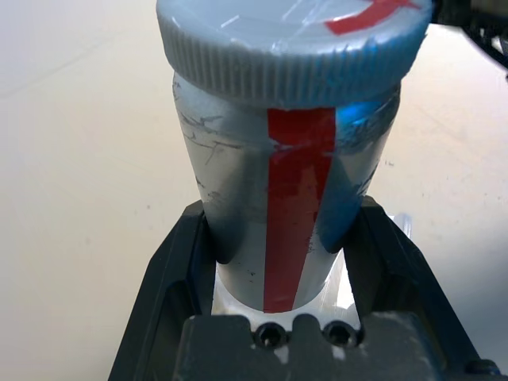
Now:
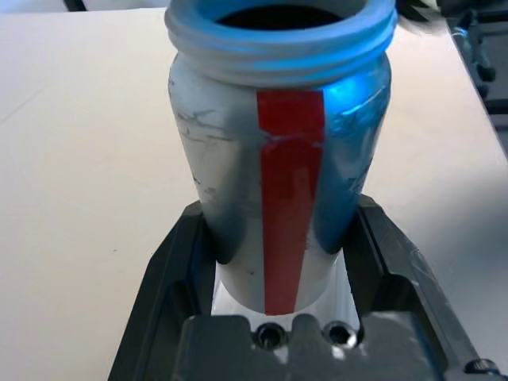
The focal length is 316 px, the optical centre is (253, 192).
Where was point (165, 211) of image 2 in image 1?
hidden
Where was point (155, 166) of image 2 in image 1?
hidden
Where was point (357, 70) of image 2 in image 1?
moved
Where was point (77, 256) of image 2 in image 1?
[122, 208]
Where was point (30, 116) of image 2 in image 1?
[92, 75]
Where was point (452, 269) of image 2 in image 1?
[499, 297]
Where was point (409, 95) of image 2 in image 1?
[466, 125]
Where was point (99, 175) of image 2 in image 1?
[152, 140]
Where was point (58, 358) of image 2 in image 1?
[94, 297]
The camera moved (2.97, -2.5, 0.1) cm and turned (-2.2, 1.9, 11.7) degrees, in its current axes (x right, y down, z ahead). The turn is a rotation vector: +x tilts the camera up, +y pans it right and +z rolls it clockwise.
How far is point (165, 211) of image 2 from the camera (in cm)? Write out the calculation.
In image 1: hidden, so can't triangulate
Depth: about 26.9 cm
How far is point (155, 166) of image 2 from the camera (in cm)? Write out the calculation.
In image 1: hidden, so can't triangulate
Depth: about 31.0 cm
